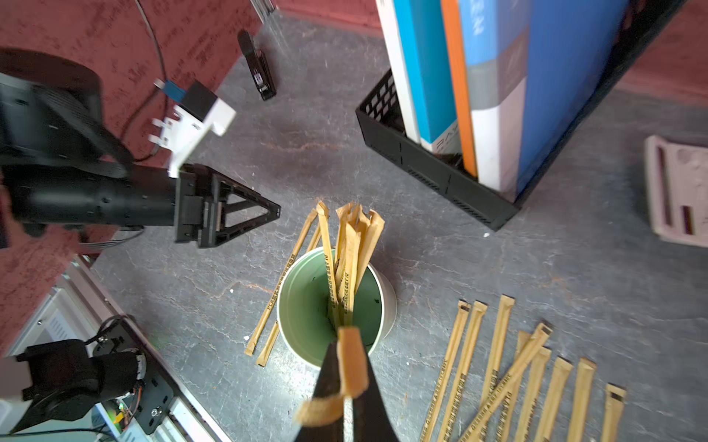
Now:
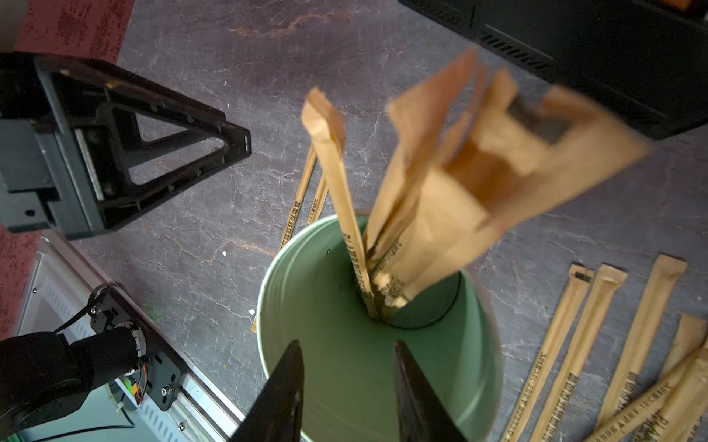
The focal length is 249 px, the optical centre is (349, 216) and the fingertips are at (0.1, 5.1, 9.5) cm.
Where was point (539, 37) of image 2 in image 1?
[432, 176]
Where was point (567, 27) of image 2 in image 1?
[441, 175]
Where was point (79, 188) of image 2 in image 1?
[211, 225]
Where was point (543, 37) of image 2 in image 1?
[433, 176]
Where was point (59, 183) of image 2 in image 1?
[205, 223]
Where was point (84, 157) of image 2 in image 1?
[218, 213]
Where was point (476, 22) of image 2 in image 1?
[404, 163]
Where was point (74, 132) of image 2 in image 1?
[218, 203]
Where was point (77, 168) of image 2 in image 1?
[215, 217]
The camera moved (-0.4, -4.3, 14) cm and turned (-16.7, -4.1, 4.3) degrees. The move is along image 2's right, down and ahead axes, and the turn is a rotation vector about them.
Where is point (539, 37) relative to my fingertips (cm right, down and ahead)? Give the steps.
Match in image 1: (432, 176)
Lens distortion: small
Without the rotation = (432, 176) rotated by (16.7, 4.1, -4.3) degrees = (456, 85)
Parallax in x = 456 - 539 = -83 px
Pixels from centre = 456 - 349 = 107 px
Depth = (focal length * move right - pixels from centre * move ahead) / parallax = (249 * (-0.4) - 107 * 14) / (-83) = (-99.6 - 1498) / (-83) = -1597.6 / (-83) = 19.2 cm
Right of the camera: about 14.7 cm
Down from the camera: about -12.9 cm
From the fingertips = (right, down, depth) - fingertips = (14.7, -12.9, 19.2) - (0.1, 5.1, 9.5) = (14.6, -18.0, 9.7) cm
If I closed now, would that point be between the fingertips? no
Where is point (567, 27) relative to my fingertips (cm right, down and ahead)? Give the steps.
Match in image 1: (441, 175)
Lens distortion: small
Without the rotation = (441, 175) rotated by (16.7, 4.1, -4.3) degrees = (466, 83)
Parallax in x = 466 - 567 = -101 px
Pixels from centre = 466 - 349 = 117 px
Depth = (focal length * move right - pixels from centre * move ahead) / parallax = (249 * (-0.4) - 117 * 14) / (-101) = (-99.6 - 1638) / (-101) = -1737.6 / (-101) = 17.2 cm
Right of the camera: about 15.2 cm
Down from the camera: about -12.2 cm
From the fingertips = (right, down, depth) - fingertips = (15.2, -12.2, 17.2) - (0.1, 5.1, 9.5) = (15.1, -17.3, 7.7) cm
If I closed now, would that point be between the fingertips? no
